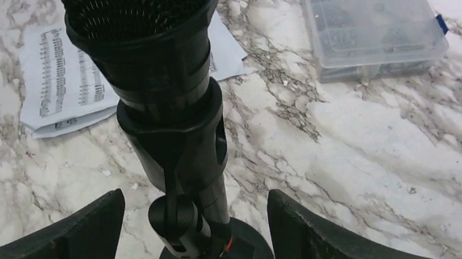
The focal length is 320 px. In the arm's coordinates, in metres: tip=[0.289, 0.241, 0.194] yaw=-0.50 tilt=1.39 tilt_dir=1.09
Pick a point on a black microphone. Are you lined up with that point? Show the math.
Black microphone: pixel (140, 14)
Going straight down, the gripper lands at: (193, 197)
Offset right in the image ≈ -0.003 m
Offset up in the image ≈ 0.021 m
Image right, in the arm's axes = (cos(yaw), sin(yaw)) = (cos(-0.50), sin(-0.50)) = (0.878, -0.479)
Image up, in the arm's axes = (-sin(yaw), cos(yaw)) = (0.479, 0.878)
Move = offset right × image right + offset up × image up = -0.003 × (0.878, -0.479) + 0.021 × (0.479, 0.878) = (0.007, 0.020) m
Target = tip + move = (0.289, 0.241) + (0.007, 0.020) = (0.296, 0.261) m
Length of the move = √(0.007² + 0.020²) = 0.021 m
Lined up (within 0.02 m)? 0.021 ≥ 0.02, so no
